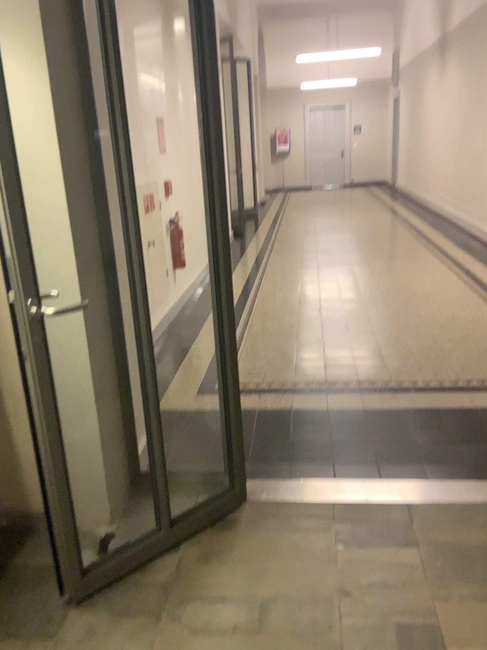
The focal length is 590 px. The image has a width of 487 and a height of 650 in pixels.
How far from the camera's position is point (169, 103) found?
218 centimetres

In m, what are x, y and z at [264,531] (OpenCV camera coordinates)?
(0.08, 0.81, 2.33)

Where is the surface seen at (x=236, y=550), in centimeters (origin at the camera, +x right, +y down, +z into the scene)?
(-3, 84, 223)

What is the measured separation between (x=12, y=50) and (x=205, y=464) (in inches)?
69.6

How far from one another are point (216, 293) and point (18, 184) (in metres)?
0.88

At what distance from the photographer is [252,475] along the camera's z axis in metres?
2.62

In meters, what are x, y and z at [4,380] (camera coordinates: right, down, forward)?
(-0.92, 0.21, 2.28)

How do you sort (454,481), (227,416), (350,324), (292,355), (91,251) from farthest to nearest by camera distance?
(350,324), (292,355), (454,481), (227,416), (91,251)

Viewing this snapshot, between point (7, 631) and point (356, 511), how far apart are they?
1341 mm

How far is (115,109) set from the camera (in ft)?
5.96

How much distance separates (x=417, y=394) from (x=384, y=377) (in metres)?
0.36

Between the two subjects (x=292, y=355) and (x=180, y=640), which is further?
(x=292, y=355)

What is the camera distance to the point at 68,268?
7.17ft

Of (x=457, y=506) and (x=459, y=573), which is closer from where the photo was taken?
(x=459, y=573)

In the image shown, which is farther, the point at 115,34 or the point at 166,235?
the point at 166,235

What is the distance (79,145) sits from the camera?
7.16ft

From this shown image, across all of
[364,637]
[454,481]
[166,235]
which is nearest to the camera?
[364,637]

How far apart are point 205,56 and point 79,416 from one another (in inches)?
55.2

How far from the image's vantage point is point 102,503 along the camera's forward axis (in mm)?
2410

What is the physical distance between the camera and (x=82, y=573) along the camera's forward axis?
2041 millimetres

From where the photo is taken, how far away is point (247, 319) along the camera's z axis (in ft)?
15.2

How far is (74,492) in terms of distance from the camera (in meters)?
2.36

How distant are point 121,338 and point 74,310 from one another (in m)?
0.20
